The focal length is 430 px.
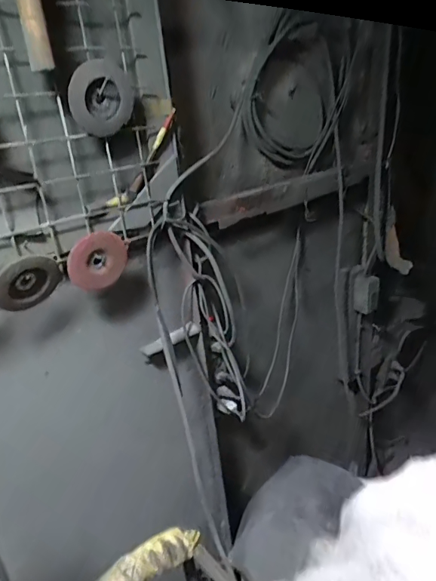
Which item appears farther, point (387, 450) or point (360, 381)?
point (387, 450)

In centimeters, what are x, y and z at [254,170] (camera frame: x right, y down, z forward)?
(7.7, -25.1, 91.1)

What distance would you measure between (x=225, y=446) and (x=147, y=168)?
801 mm

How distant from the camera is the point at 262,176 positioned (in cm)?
92.8

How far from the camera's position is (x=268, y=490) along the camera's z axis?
104.8cm

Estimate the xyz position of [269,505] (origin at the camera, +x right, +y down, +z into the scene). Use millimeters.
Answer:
(120, 500, 1013)

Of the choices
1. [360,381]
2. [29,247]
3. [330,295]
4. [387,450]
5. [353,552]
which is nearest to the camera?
[353,552]

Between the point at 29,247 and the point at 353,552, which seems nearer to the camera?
the point at 353,552

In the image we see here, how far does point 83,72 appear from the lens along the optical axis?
21.38 inches

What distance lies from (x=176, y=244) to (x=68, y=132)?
230 millimetres

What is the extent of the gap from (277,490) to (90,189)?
0.818 metres

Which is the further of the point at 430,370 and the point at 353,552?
the point at 430,370

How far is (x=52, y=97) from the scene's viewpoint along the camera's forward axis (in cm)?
55.9

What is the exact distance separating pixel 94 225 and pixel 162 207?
0.111 metres

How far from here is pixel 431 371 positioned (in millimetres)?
1511

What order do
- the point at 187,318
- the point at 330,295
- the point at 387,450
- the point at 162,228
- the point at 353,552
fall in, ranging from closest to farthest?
1. the point at 353,552
2. the point at 162,228
3. the point at 187,318
4. the point at 330,295
5. the point at 387,450

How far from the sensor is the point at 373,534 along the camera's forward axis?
0.194m

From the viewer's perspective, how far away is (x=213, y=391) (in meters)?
0.886

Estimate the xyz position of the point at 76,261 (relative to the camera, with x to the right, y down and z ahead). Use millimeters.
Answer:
(-201, -41, 619)

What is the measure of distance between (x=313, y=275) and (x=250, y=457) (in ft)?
1.720

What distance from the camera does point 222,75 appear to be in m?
0.799

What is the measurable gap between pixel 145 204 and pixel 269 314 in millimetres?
468

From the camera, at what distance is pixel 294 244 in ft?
3.385
